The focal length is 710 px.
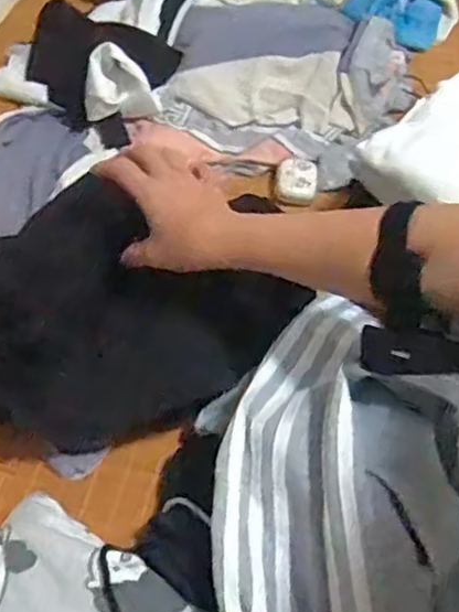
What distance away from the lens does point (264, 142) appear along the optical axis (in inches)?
34.50

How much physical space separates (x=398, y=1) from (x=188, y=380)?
76.0cm

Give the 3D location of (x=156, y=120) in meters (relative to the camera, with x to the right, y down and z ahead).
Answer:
(-0.091, -0.231, 0.862)

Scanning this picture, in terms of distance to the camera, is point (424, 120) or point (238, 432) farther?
point (424, 120)

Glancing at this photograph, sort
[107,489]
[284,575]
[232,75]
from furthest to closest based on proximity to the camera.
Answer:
[232,75]
[107,489]
[284,575]

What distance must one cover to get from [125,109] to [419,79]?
463mm

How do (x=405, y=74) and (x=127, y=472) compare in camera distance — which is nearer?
(x=127, y=472)

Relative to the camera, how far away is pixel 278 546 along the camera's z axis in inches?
20.08

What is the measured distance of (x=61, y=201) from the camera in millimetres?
650

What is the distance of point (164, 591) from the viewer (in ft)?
1.791

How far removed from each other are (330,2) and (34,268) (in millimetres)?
642

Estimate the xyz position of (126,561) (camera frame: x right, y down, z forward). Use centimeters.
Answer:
(-7.5, 18.5, 57.0)

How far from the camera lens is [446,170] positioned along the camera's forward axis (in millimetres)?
649

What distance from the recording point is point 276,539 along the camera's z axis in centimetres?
51.2

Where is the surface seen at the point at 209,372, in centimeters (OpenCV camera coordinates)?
(-1.8, 5.7, 67.0)

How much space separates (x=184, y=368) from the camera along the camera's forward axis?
674mm

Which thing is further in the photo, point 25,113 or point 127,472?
point 25,113

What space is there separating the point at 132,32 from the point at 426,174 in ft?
1.462

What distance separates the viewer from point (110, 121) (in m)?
0.880

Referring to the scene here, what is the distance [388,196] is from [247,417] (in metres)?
0.269

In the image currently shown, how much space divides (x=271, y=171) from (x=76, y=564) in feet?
1.631

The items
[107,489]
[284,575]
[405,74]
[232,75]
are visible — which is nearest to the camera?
[284,575]

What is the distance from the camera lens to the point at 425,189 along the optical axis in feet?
2.165
